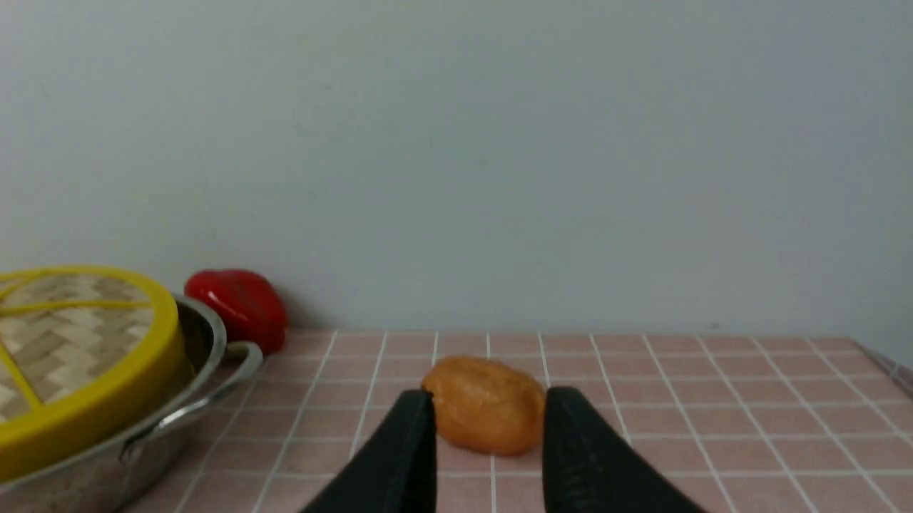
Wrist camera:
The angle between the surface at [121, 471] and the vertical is 25 deg.
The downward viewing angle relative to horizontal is 20 deg.
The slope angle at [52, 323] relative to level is 13 deg.
